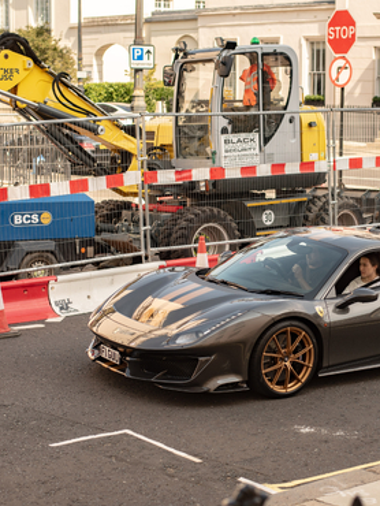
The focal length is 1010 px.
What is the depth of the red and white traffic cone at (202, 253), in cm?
1268.8
